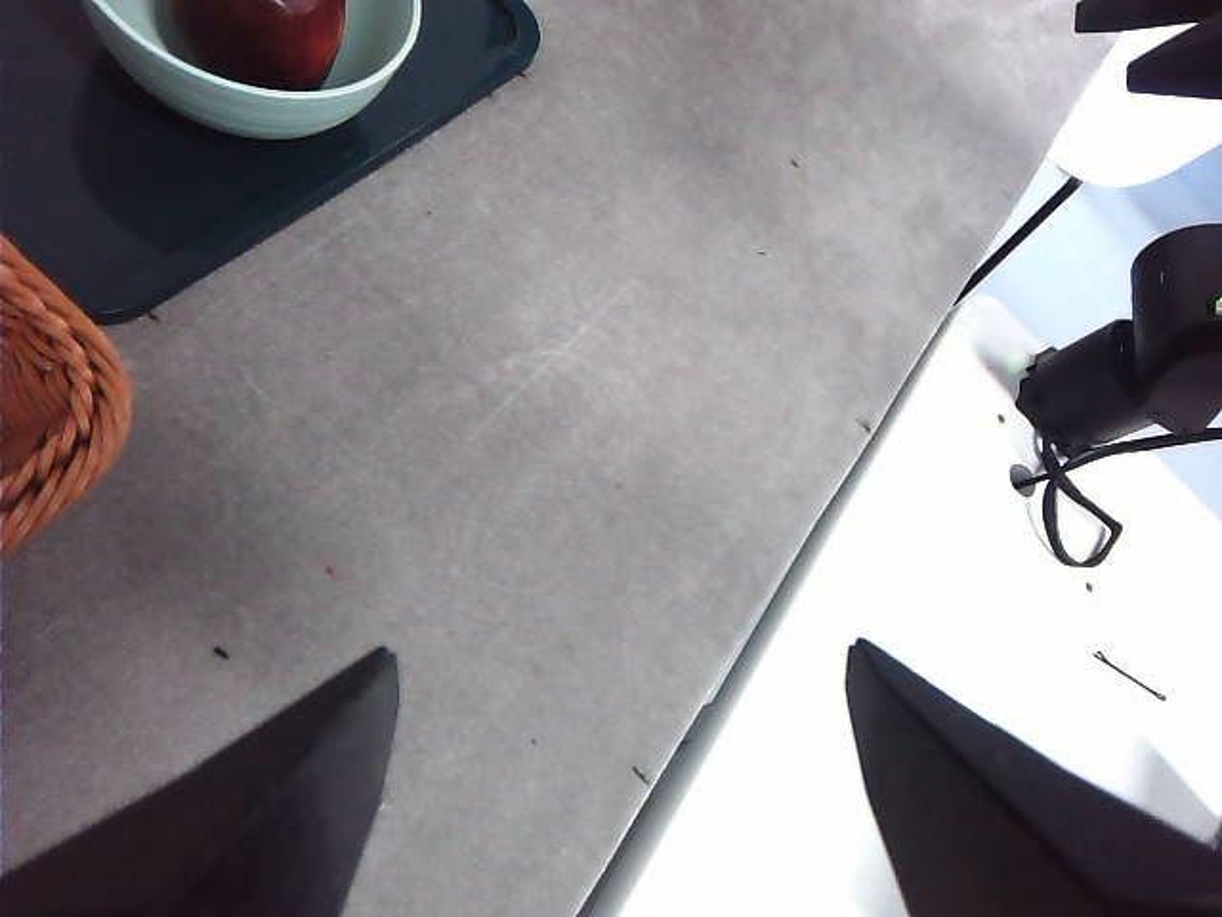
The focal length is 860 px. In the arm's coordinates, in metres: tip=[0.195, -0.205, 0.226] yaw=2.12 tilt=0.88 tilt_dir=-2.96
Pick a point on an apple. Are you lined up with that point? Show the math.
Apple: at (260, 42)
Going straight down, the gripper lands at: (392, 789)
Gap right in the picture ≈ -0.084 m
Gap up in the picture ≈ 0.247 m
Picture right, in the arm's axes = (cos(yaw), sin(yaw)) = (cos(2.12), sin(2.12)) = (-0.522, 0.853)
Picture up, in the arm's axes = (-sin(yaw), cos(yaw)) = (-0.853, -0.522)
Move = gap right × picture right + gap up × picture up = -0.084 × (-0.522, 0.853) + 0.247 × (-0.853, -0.522) = (-0.167, -0.201) m
Target = tip + move = (0.195, -0.205) + (-0.167, -0.201) = (0.028, -0.406) m
Distance to move = √((-0.167)² + (-0.201)²) = 0.261 m
Lined up (within 0.02 m)? 0.261 ≥ 0.02, so no
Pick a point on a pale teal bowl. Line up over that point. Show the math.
Pale teal bowl: at (384, 39)
Going straight down, the gripper lands at: (392, 789)
Gap right in the picture ≈ -0.043 m
Gap up in the picture ≈ 0.273 m
Picture right, in the arm's axes = (cos(yaw), sin(yaw)) = (cos(2.12), sin(2.12)) = (-0.522, 0.853)
Picture up, in the arm's axes = (-sin(yaw), cos(yaw)) = (-0.853, -0.522)
Move = gap right × picture right + gap up × picture up = -0.043 × (-0.522, 0.853) + 0.273 × (-0.853, -0.522) = (-0.210, -0.179) m
Target = tip + move = (0.195, -0.205) + (-0.210, -0.179) = (-0.015, -0.384) m
Distance to move = √((-0.210)² + (-0.179)²) = 0.276 m
Lined up before moving (within 0.02 m)? 0.276 ≥ 0.02, so no
